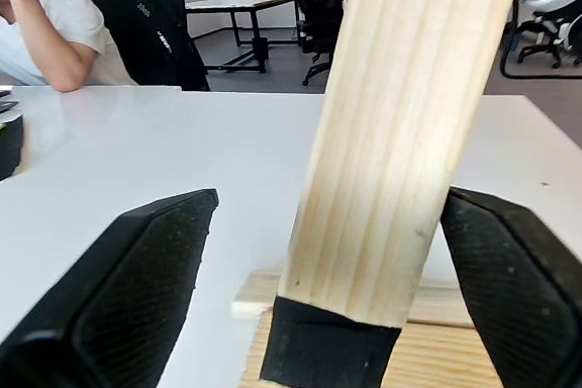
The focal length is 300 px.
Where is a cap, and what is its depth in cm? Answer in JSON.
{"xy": [321, 347], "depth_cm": 9.6}
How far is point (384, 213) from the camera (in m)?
0.091
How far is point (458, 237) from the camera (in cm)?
8.9
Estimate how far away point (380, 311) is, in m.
0.094
